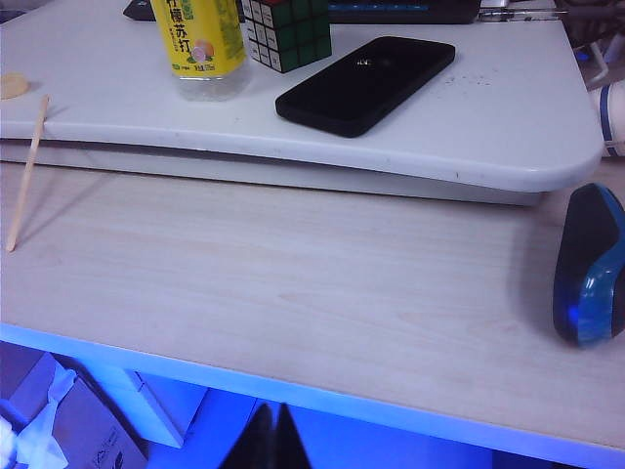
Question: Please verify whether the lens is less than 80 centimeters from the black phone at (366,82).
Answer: Yes

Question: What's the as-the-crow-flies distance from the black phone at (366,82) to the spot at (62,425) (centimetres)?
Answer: 72.2 centimeters

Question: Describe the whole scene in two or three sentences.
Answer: A white raised platform stands on a light wood-look desk, holding a yellow-labelled bottle, a puzzle cube and a black phone. A thin wooden stick leans against the platform's edge on the left, and a black and blue device sits on the desk at the right. Below the desk edge, the area is lit in blue, with a box-like item at the lower left.

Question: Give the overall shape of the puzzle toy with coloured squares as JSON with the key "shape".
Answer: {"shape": "cube"}

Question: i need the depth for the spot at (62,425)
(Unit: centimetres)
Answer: 71.9 centimeters

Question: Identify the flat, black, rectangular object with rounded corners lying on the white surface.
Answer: It is a smartphone.

